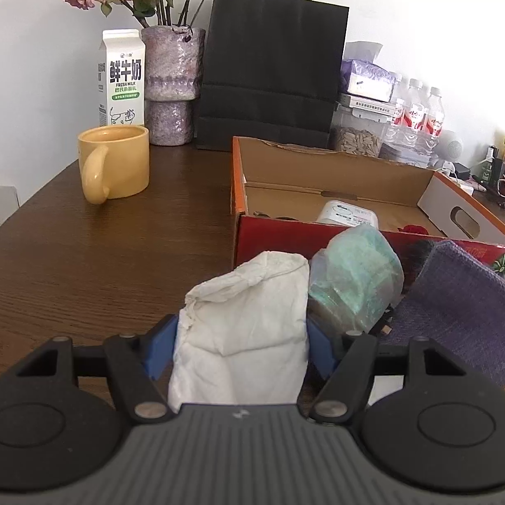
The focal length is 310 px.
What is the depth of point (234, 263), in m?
0.228
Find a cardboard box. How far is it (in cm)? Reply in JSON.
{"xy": [281, 185], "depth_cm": 43.0}
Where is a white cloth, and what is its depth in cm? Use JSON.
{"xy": [242, 338], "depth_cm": 12.7}
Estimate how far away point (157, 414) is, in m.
0.056
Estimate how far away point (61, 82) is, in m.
0.574
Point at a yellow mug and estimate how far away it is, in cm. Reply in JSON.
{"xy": [114, 154], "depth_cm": 32.9}
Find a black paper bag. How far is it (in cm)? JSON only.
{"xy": [272, 57], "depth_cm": 48.8}
